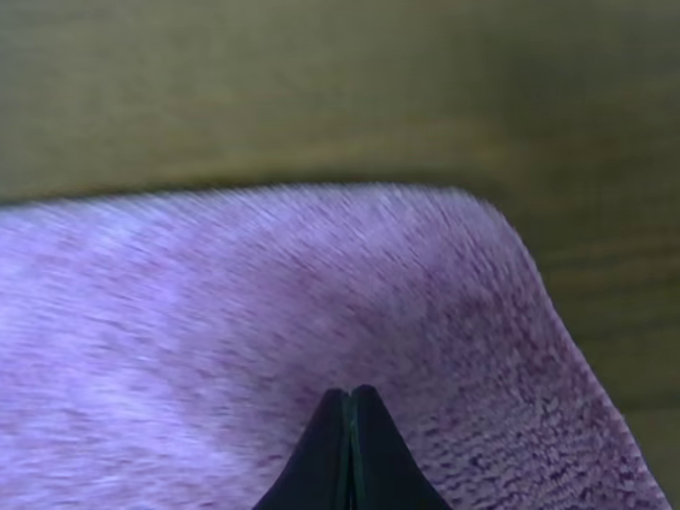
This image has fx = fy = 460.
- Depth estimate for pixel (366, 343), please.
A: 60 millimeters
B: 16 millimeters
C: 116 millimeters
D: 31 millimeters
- C
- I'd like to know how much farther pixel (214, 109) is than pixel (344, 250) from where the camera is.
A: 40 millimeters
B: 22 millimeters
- B
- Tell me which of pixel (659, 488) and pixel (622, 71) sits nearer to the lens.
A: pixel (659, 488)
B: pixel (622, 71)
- A
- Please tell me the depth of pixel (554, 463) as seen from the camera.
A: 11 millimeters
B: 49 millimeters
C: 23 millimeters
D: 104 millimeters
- D
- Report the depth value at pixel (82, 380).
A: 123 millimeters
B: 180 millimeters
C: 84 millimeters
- A
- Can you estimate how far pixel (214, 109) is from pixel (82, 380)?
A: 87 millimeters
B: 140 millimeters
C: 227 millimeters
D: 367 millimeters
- A
